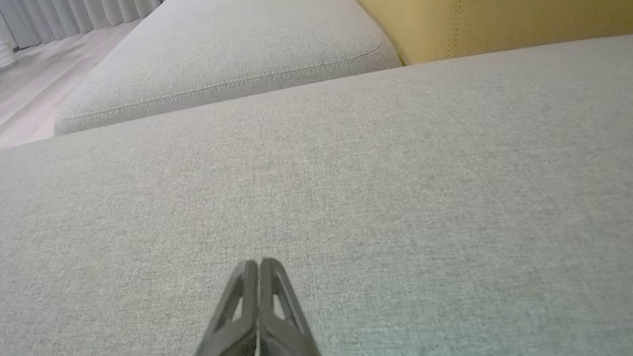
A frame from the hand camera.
<question>What's the camera depth reading for point column 519, row 237?</question>
<answer>7.0in.</answer>
<question>how far apart point column 505, row 331 and point column 40, row 84</question>
<answer>107.7in.</answer>
<question>For my depth test, please say which of point column 109, row 105 and point column 505, row 331 is the farther object.</question>
<answer>Point column 109, row 105.</answer>
<question>Point column 123, row 27 and point column 40, row 84: which of them is farther from the lens?</question>
<answer>Point column 123, row 27.</answer>
<question>Camera-to-point column 472, row 138 range?</question>
<answer>9.6in.</answer>
<question>Is point column 257, row 132 less than 20in from the camera? (yes/no)</question>
<answer>Yes.</answer>
<question>How far is point column 109, row 105 to point column 257, row 132?</question>
<answer>15.4in.</answer>
